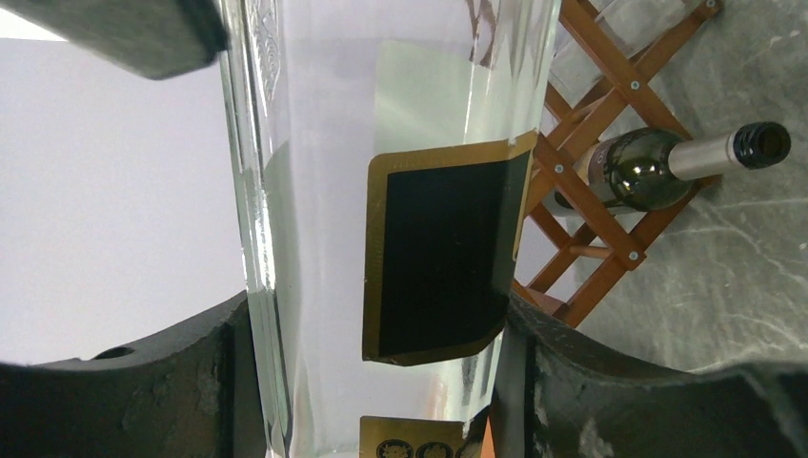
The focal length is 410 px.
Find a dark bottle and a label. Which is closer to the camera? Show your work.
Dark bottle: at (637, 169), depth ~ 34.5 cm
Label: at (393, 438), depth ~ 10.0 cm
Comparison: 10.0 < 34.5
Closer to the camera: label
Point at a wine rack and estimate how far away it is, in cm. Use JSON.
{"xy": [621, 90], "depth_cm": 37.1}
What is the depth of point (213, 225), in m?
0.592
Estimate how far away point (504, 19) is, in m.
0.073
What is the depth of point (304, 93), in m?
0.073
